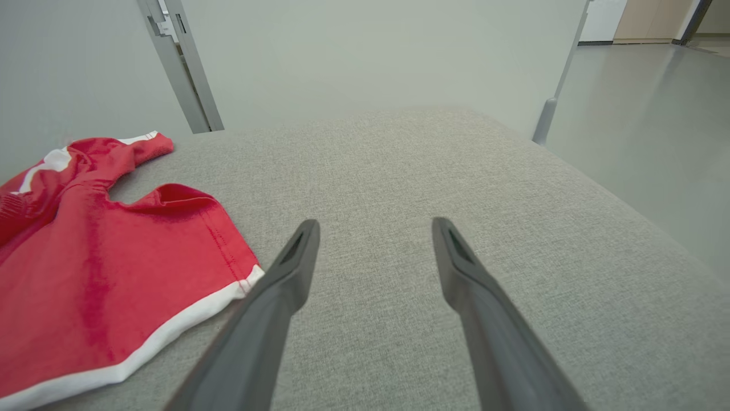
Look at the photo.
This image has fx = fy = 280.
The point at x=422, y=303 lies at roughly one hundred eighty-seven millimetres from the camera.
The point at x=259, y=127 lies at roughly four hundred eight millimetres from the camera.
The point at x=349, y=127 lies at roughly three hundred ninety-four millimetres from the camera.
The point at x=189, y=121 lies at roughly six hundred sixty-eight millimetres from the camera.
